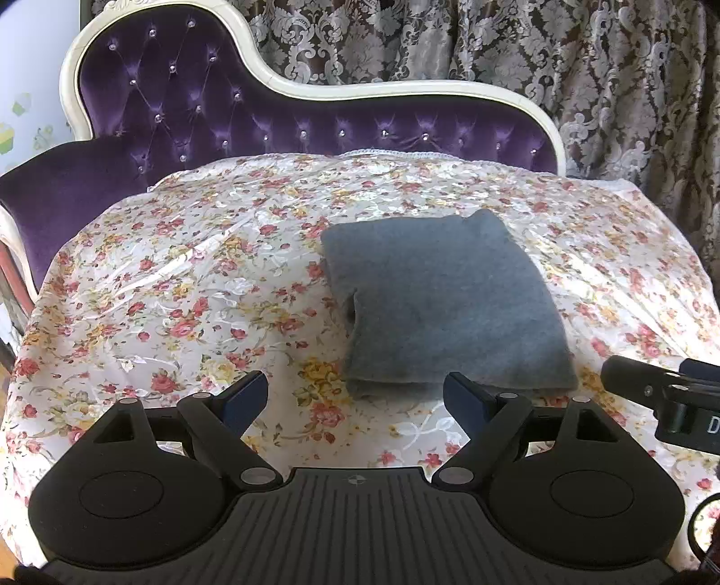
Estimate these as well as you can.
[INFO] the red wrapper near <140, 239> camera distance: not in the image
